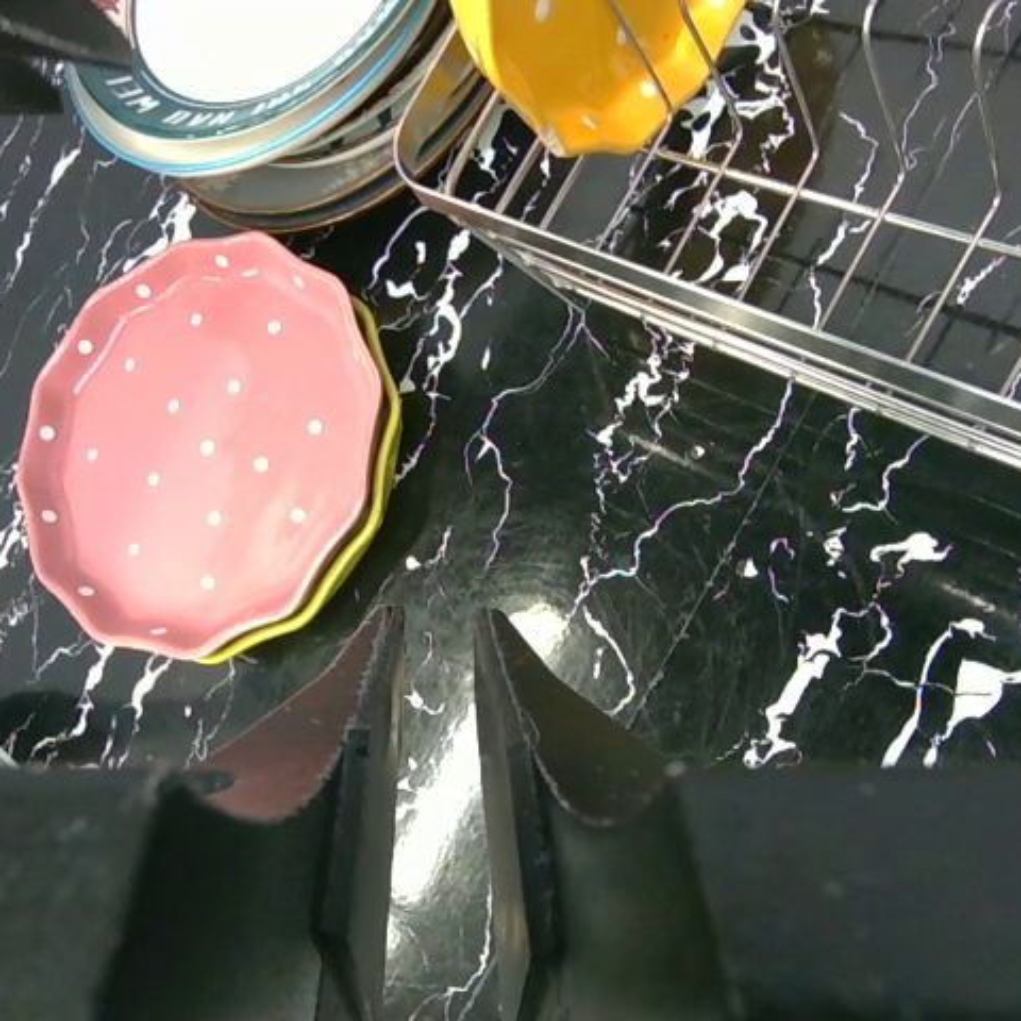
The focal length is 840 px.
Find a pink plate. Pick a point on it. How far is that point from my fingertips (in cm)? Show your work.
Where the fingertips would meet: at (436, 628), depth ≈ 14.9 cm
Pink plate: at (194, 466), depth ≈ 38.7 cm
Forward = object depth - fingertip depth = 38.7 - 14.9 = 23.8 cm
Right of the fingertips ≈ -11.5 cm
Down from the fingertips ≈ -4.4 cm
Total distance = √(forward² + right² + down²) = √(23.8² + (-11.5)² + (-4.4)²) = 26.8 cm
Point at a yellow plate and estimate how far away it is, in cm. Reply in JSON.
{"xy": [562, 62], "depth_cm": 27.9}
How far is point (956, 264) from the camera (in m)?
0.294
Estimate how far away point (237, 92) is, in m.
0.367
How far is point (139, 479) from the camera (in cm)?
39.8
